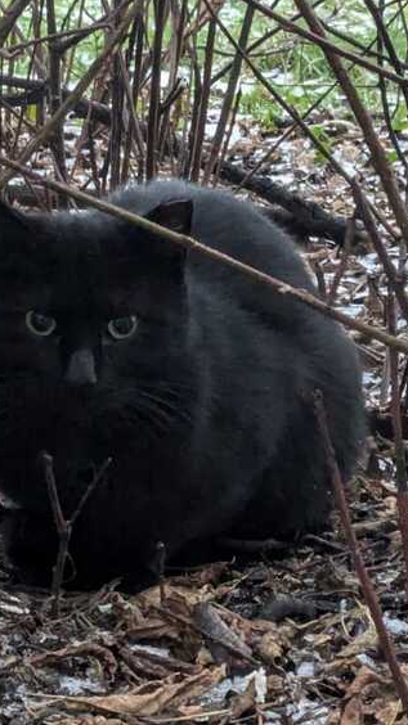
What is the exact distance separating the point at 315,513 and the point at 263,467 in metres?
0.21

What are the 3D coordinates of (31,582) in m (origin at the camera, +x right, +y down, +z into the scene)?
(-0.37, 0.47, 3.30)

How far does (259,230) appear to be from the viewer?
12.6 ft

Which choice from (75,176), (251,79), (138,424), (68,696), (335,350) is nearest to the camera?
(68,696)

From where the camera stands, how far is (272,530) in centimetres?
365

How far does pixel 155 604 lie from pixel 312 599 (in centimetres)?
34

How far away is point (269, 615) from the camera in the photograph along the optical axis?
3.13 m

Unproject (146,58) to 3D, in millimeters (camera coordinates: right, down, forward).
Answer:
(-183, -963, 5006)

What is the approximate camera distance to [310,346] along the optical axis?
382 centimetres

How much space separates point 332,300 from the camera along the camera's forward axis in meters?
3.73

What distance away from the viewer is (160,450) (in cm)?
326

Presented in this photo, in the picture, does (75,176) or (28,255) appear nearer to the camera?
(28,255)

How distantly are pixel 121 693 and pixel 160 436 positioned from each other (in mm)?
672

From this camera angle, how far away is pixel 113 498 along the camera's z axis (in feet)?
10.7

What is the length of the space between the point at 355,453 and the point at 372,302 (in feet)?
3.79

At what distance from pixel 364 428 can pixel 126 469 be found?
0.87 m

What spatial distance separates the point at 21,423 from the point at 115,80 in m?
1.41

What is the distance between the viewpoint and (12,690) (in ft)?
9.10

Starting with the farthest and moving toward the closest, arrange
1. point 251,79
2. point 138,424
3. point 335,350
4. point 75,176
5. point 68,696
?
point 251,79, point 75,176, point 335,350, point 138,424, point 68,696

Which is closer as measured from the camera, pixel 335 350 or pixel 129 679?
pixel 129 679

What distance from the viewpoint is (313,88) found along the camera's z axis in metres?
7.93

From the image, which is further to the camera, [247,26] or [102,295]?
[247,26]

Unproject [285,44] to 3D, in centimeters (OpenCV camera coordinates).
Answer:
(41, -160, 792)
